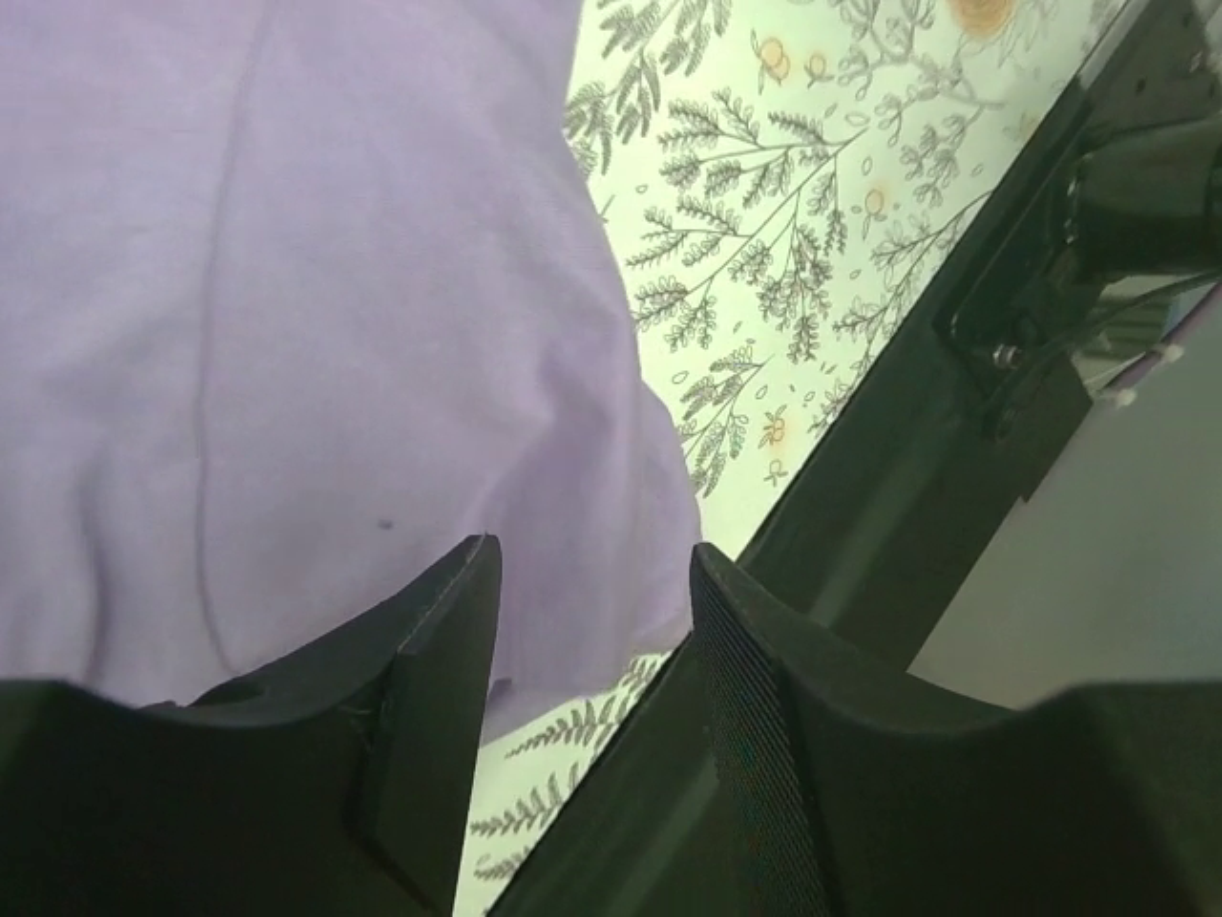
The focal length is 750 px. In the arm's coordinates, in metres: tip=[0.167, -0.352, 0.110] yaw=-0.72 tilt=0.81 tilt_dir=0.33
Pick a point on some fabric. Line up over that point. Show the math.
Fabric: pixel (316, 323)
Spot straight below the gripper: (477, 486)
Gap right in the picture ≈ -0.039 m
Gap up in the picture ≈ 0.044 m
Picture right, in the arm's axes = (cos(yaw), sin(yaw)) = (cos(-0.72), sin(-0.72)) = (0.752, -0.659)
Picture up, in the arm's axes = (-sin(yaw), cos(yaw)) = (0.659, 0.752)
Move = gap right × picture right + gap up × picture up = -0.039 × (0.752, -0.659) + 0.044 × (0.659, 0.752) = (0.000, 0.059) m
New position = tip + move = (0.167, -0.352) + (0.000, 0.059) = (0.167, -0.293) m
Length of the move = √(0.000² + 0.059²) = 0.059 m
Lined up already (within 0.02 m)? 0.059 ≥ 0.02, so no
